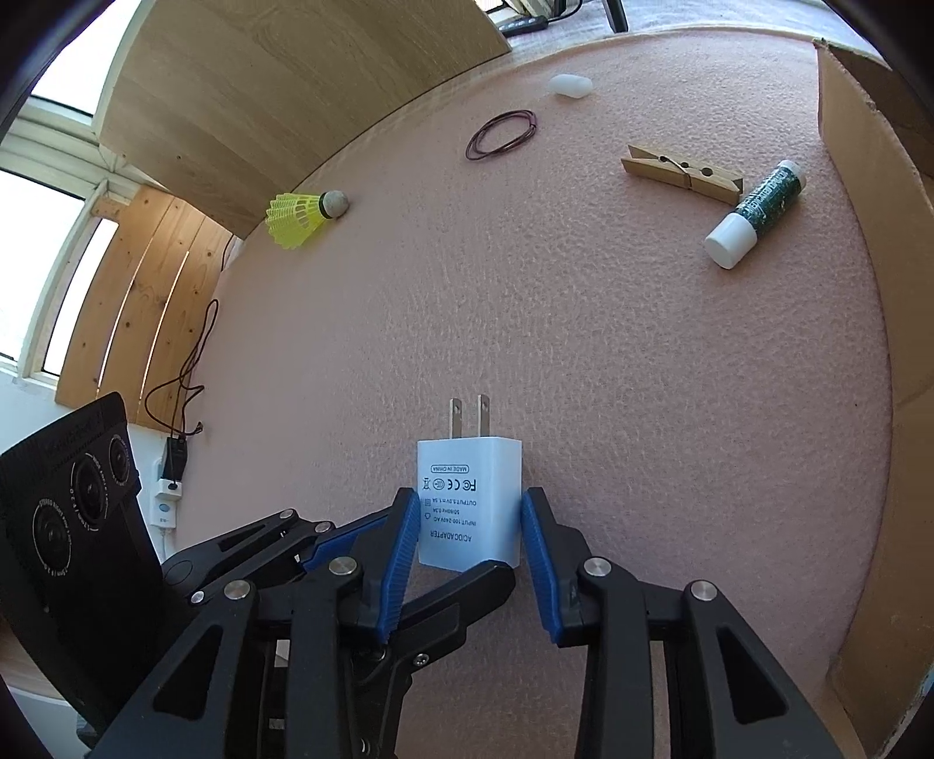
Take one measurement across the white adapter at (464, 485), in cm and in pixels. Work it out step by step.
True span ~ 3.7 cm
Edges: (416, 485), (522, 485)
Span in the image = 522 - 416 = 106 px
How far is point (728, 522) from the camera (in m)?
0.09
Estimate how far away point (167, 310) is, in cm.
47.4
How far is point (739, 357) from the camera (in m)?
0.10
